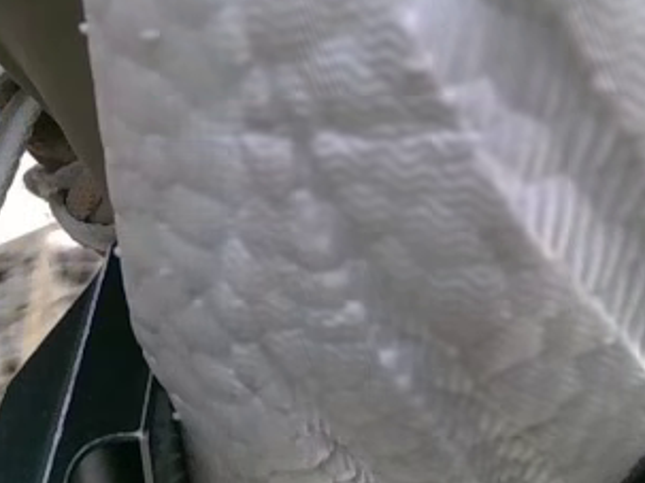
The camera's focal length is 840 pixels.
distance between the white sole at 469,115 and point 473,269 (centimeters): 1.3
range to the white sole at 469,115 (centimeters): 6.5
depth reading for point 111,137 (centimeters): 7.0
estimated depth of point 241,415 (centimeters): 6.5
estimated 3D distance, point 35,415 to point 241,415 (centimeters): 1.6
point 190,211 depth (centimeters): 6.8
